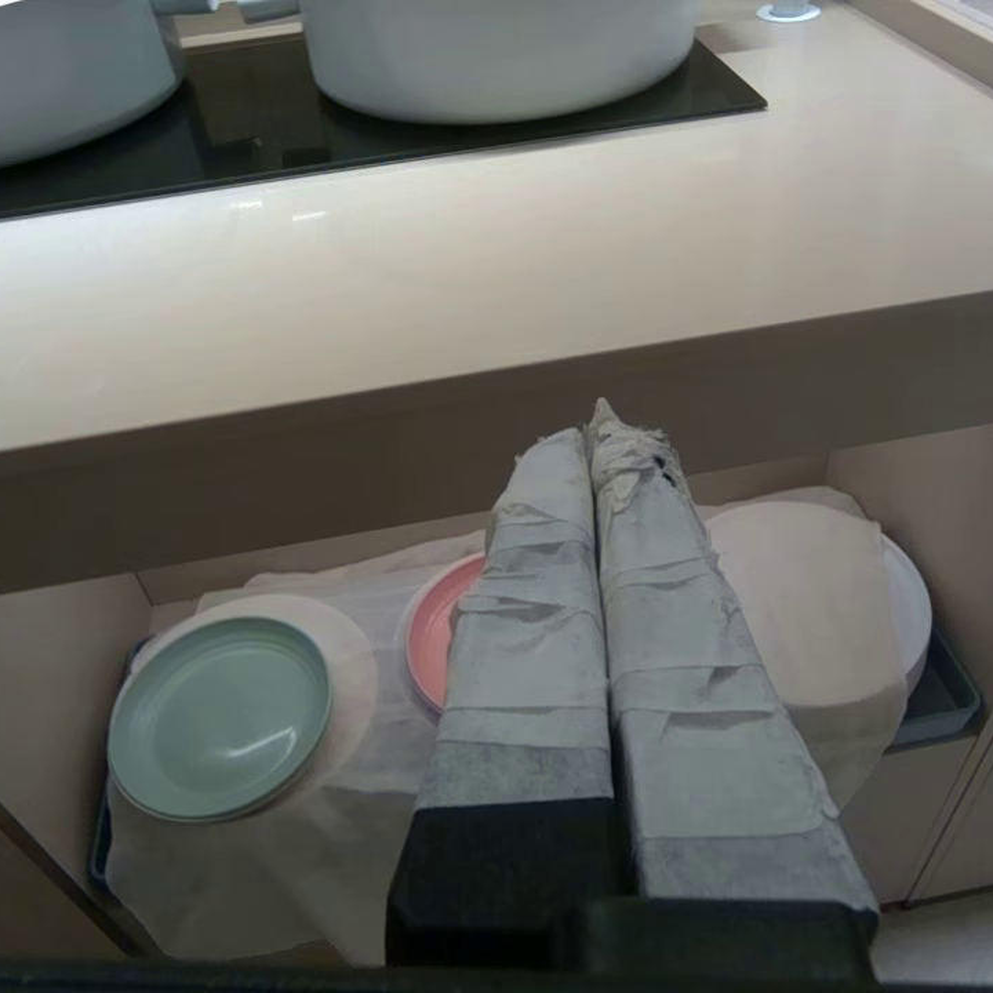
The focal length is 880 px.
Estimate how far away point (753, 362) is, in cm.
44.2
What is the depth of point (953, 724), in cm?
77.9
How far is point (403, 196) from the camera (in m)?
0.565
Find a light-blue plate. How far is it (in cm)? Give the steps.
Position in the image: (221, 712)
Opposite edges: (119, 787), (321, 653)
Span in pixels = √((321 - 119)² + (787 - 653)²) = 242 px
Real span ≈ 19.4 cm
Depth = focal length · real span / span in pixels = 880 · 19.4 / 242 = 70.5 cm
